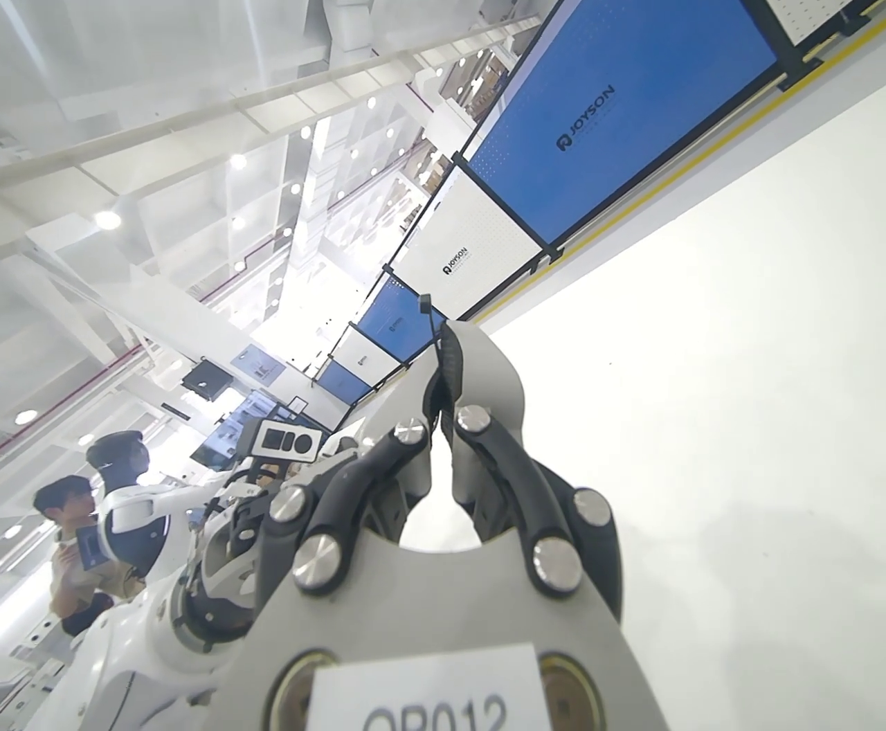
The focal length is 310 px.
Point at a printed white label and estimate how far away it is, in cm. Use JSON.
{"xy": [421, 684], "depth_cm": 4.4}
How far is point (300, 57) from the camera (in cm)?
364.1
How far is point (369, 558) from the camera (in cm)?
6.1
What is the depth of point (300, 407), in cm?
362.7
